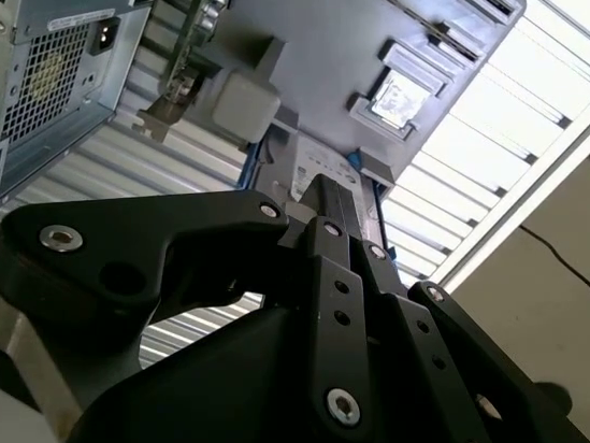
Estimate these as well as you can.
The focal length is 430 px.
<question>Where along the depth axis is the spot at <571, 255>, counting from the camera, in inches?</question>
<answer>Its depth is about 55.0 inches.</answer>
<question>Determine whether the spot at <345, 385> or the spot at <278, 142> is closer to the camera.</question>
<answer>The closer one is the spot at <345, 385>.</answer>
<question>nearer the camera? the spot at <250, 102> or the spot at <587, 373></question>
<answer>Looks like the spot at <250, 102>.</answer>
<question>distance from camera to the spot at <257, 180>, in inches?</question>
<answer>10.3 inches or so.</answer>
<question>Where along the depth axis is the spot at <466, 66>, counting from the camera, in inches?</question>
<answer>Roughly 12.6 inches from the viewpoint.</answer>
